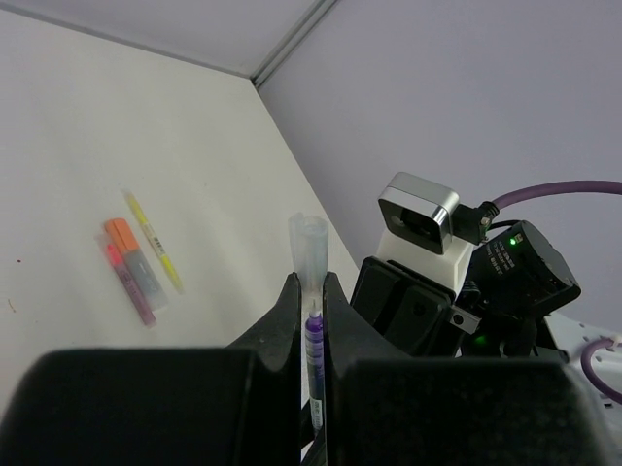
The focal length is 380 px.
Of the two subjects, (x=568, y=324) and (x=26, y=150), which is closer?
(x=568, y=324)

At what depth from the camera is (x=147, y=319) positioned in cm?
41.9

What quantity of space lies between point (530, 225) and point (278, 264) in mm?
412

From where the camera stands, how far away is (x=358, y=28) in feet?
2.611

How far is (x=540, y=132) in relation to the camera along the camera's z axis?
2.141ft

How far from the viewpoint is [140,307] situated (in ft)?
1.371

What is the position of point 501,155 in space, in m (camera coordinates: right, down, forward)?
(0.336, -0.144, 0.690)

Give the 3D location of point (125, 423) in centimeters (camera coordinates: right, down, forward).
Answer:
(-1.6, 1.6, 3.1)

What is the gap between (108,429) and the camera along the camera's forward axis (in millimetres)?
31

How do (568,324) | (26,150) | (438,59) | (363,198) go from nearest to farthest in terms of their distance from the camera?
1. (568,324)
2. (26,150)
3. (438,59)
4. (363,198)

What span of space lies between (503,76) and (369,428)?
30.63 inches

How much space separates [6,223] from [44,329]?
11.3cm

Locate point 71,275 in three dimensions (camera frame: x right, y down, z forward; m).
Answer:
(-0.252, 0.042, 0.387)

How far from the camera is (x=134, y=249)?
1.435 feet

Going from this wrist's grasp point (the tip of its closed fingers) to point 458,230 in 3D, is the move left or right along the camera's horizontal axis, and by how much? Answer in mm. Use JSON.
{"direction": "right", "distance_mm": 84}

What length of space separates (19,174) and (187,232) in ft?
0.639

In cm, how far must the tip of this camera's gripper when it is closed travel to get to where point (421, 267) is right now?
11.5

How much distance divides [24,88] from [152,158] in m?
0.162

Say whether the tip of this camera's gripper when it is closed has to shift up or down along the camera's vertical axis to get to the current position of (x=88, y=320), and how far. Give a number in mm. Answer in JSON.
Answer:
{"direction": "down", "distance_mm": 68}

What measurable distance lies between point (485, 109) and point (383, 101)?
7.96 inches

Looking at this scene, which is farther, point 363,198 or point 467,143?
point 363,198

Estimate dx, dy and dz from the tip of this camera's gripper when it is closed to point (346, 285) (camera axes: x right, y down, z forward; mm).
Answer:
(59, 81, 590)

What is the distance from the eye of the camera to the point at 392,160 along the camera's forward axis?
798mm

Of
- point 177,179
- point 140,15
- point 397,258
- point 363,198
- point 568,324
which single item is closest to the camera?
point 397,258

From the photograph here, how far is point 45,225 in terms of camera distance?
1.290 ft

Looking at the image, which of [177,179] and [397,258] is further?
[177,179]

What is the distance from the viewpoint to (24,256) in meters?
0.365
